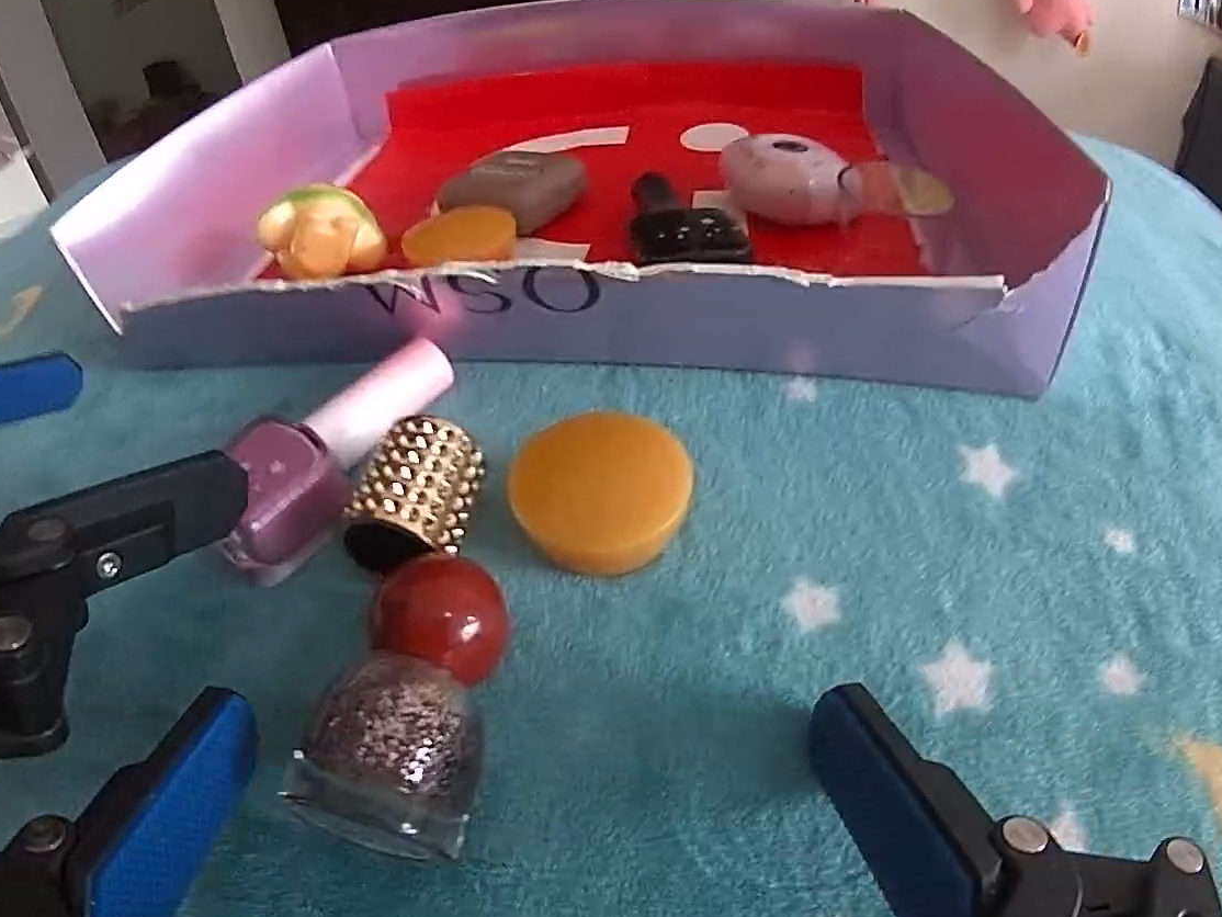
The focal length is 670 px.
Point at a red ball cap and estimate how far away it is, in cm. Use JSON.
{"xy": [439, 617], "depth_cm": 11.2}
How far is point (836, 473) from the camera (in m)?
0.14
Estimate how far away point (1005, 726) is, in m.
0.10
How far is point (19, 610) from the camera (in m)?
0.08
